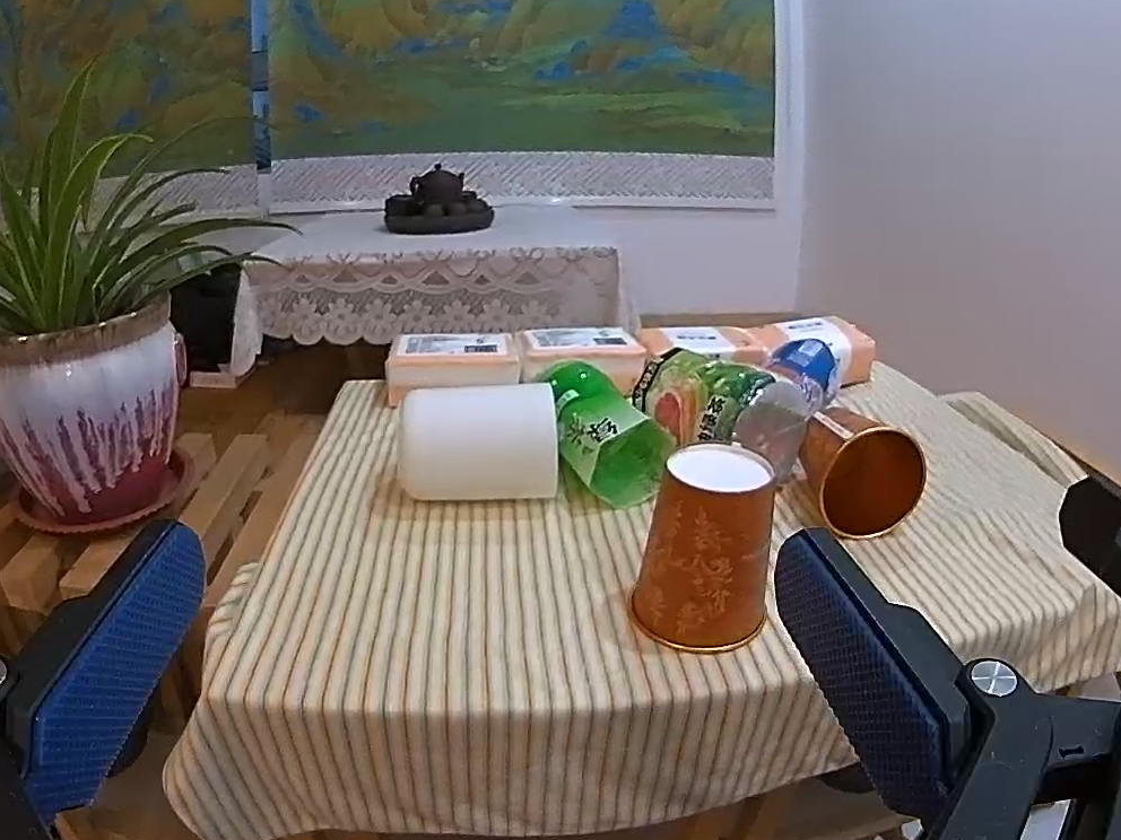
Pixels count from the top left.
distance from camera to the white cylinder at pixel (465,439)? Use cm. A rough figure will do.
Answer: 42 cm
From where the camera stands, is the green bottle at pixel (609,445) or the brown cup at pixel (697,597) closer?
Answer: the brown cup
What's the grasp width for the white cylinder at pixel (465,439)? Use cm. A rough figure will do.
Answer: 10 cm
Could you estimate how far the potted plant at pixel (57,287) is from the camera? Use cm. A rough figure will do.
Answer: 39 cm
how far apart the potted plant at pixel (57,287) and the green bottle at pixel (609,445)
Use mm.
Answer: 371 mm
